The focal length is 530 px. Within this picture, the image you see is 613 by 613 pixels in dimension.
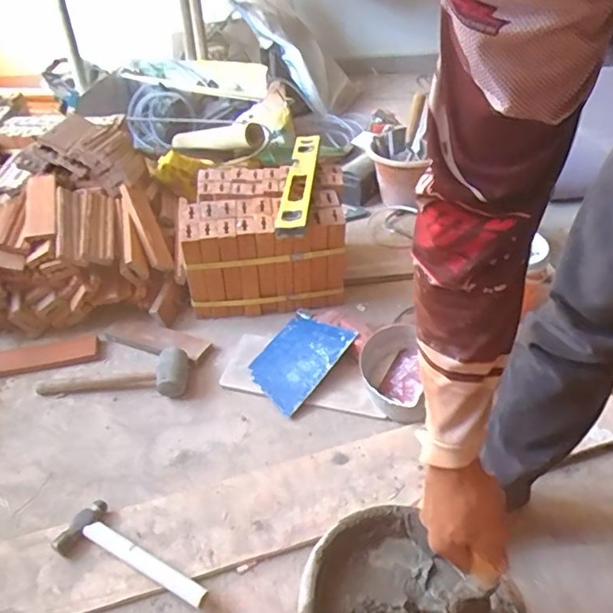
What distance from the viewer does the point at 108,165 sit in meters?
1.268

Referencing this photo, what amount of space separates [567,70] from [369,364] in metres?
0.823

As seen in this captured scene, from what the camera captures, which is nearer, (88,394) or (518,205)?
(518,205)

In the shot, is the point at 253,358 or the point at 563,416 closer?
the point at 563,416

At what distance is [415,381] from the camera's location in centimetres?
95.3

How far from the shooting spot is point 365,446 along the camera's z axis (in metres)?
0.931

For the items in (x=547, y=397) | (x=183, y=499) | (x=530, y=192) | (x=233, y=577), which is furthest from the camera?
(x=183, y=499)

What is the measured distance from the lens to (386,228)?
145.4 centimetres

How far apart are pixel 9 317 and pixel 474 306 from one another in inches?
40.97

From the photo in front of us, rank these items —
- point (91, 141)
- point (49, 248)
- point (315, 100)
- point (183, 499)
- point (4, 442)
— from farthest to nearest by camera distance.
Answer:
point (315, 100) → point (91, 141) → point (49, 248) → point (4, 442) → point (183, 499)

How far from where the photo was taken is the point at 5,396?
3.474 feet

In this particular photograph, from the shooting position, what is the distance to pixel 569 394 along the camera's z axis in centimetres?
66.5

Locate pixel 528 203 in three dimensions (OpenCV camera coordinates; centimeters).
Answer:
(16.1, -7.5, 37.7)

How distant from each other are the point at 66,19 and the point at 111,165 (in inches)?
23.36

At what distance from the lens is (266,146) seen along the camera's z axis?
4.779 feet

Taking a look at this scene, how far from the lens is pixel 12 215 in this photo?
45.83 inches

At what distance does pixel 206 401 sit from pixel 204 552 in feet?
1.000

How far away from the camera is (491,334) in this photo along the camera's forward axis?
422 millimetres

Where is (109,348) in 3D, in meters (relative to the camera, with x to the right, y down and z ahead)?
(-0.424, 0.091, 1.151)

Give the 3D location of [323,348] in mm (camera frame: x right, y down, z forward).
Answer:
(35, 84, 1067)

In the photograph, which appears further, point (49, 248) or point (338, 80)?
point (338, 80)

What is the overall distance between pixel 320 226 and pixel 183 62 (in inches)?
49.21

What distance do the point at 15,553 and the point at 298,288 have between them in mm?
691
